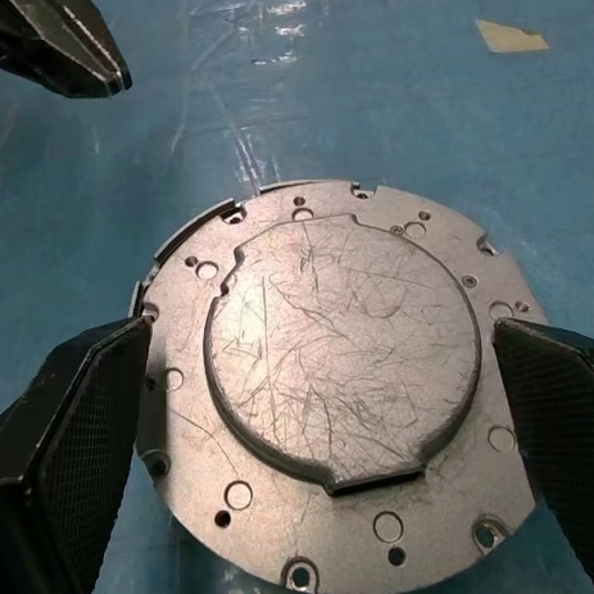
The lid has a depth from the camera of nine centimetres.
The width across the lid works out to five centimetres.
